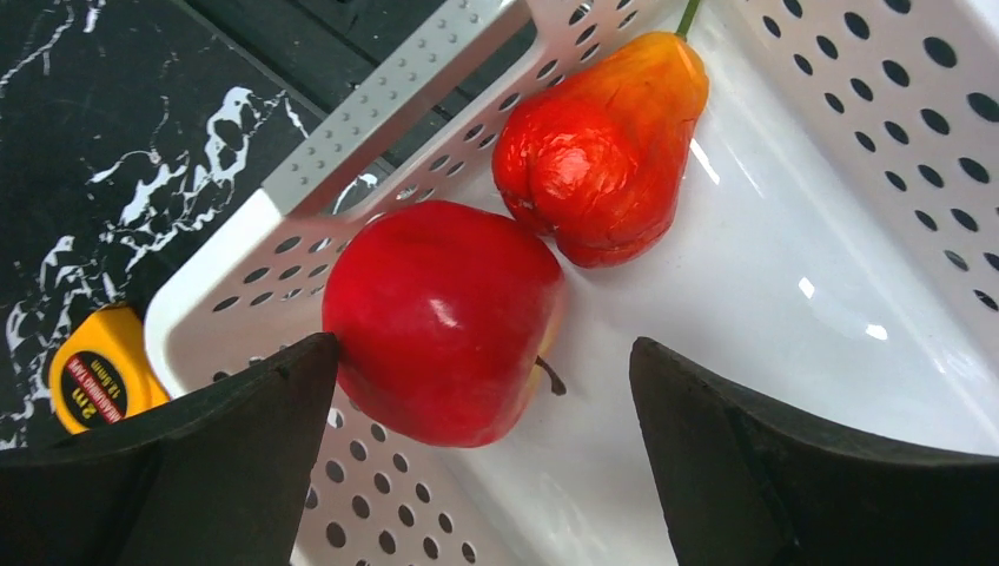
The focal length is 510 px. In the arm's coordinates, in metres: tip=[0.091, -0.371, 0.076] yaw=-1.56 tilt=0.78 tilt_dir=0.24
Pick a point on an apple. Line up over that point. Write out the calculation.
Apple: pixel (445, 294)
Going straight down, the gripper lands at: (482, 348)
Error right in the picture ≈ -0.006 m
Error up in the picture ≈ 0.018 m
Picture right, in the arm's axes = (cos(yaw), sin(yaw)) = (cos(-1.56), sin(-1.56)) = (0.011, -1.000)
Picture up, in the arm's axes = (-sin(yaw), cos(yaw)) = (1.000, 0.011)
Move = error right × picture right + error up × picture up = -0.006 × (0.011, -1.000) + 0.018 × (1.000, 0.011) = (0.018, 0.006) m
Target = tip + move = (0.091, -0.371) + (0.018, 0.006) = (0.109, -0.365) m
Length of the move = √(0.018² + 0.006²) = 0.019 m
Lined up already (within 0.02 m)? 0.019 < 0.02, so yes
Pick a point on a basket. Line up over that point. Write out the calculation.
Basket: pixel (816, 280)
Going straight down, the gripper lands at: (482, 348)
Error right in the picture ≈ 0.108 m
Error up in the picture ≈ 0.017 m
Picture right, in the arm's axes = (cos(yaw), sin(yaw)) = (cos(-1.56), sin(-1.56)) = (0.011, -1.000)
Picture up, in the arm's axes = (-sin(yaw), cos(yaw)) = (1.000, 0.011)
Move = error right × picture right + error up × picture up = 0.108 × (0.011, -1.000) + 0.017 × (1.000, 0.011) = (0.018, -0.108) m
Target = tip + move = (0.091, -0.371) + (0.018, -0.108) = (0.109, -0.479) m
Length of the move = √(0.018² + (-0.108)²) = 0.109 m
Lined up already (within 0.02 m)? 0.109 ≥ 0.02, so no
